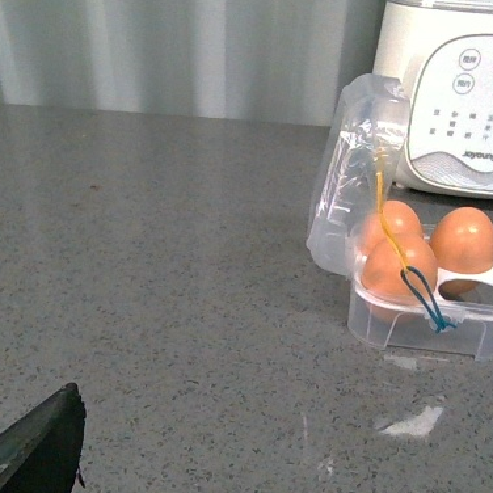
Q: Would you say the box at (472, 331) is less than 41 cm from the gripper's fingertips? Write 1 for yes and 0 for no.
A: 1
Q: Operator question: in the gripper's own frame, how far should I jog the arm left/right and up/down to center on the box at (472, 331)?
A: right by 11.9 cm, down by 9.9 cm
